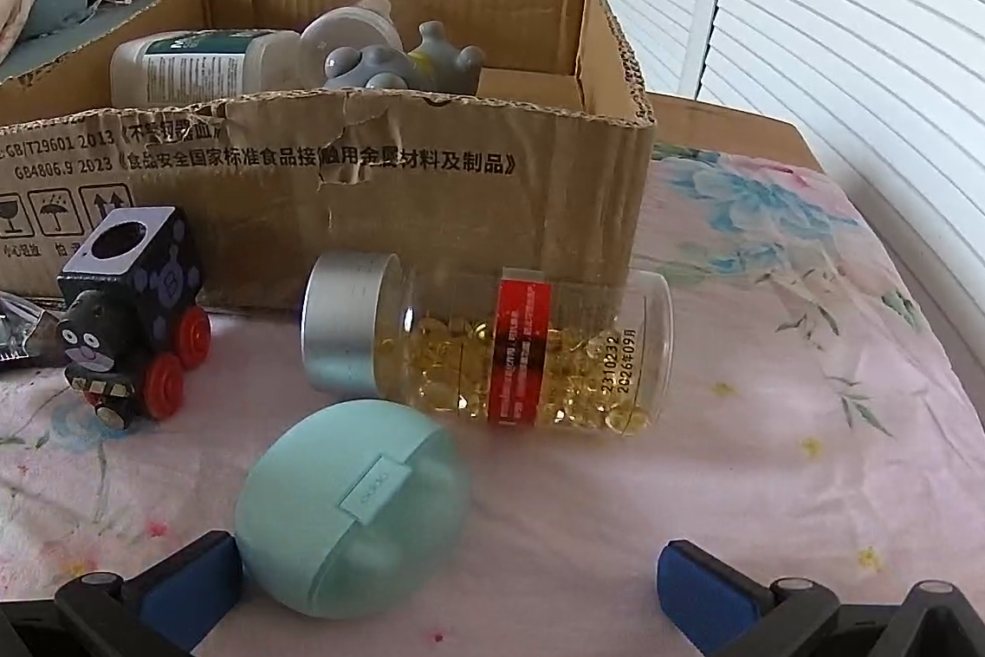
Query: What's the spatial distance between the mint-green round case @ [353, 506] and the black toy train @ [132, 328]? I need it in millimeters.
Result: 88 millimeters.
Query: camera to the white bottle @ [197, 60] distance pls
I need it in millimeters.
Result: 252 millimeters.
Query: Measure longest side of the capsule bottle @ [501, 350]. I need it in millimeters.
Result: 92 millimeters.
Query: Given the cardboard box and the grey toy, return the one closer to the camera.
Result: The cardboard box.
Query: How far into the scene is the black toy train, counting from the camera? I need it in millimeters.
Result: 161 millimeters.
